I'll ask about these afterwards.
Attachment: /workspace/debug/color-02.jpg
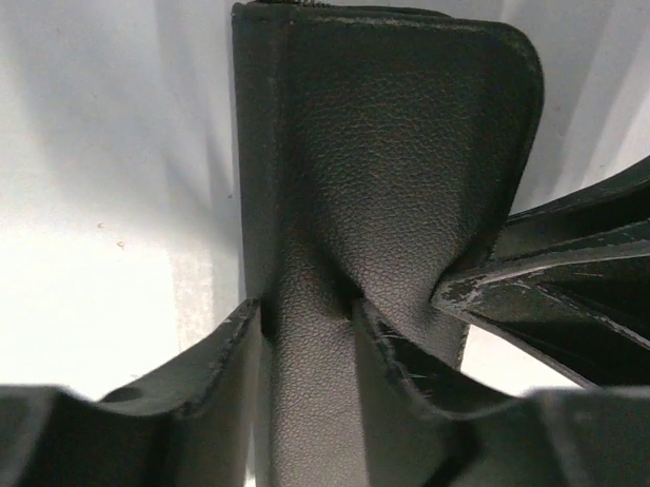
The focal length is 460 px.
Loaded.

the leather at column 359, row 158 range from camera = 13 cm.
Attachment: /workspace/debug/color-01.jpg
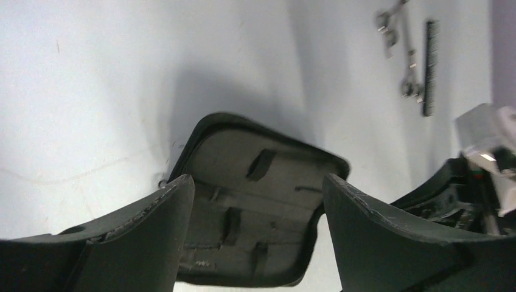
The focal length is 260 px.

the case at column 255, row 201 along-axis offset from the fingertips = 7 cm.
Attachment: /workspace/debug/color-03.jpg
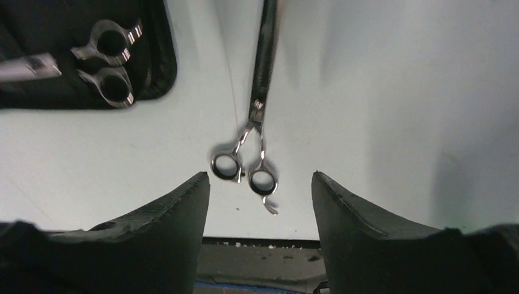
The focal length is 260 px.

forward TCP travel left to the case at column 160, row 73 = 7 cm.
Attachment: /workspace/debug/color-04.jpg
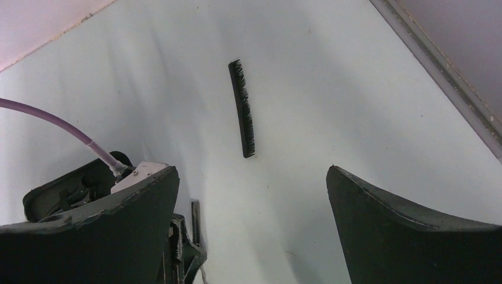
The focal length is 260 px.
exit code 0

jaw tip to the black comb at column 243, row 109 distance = 27 cm.
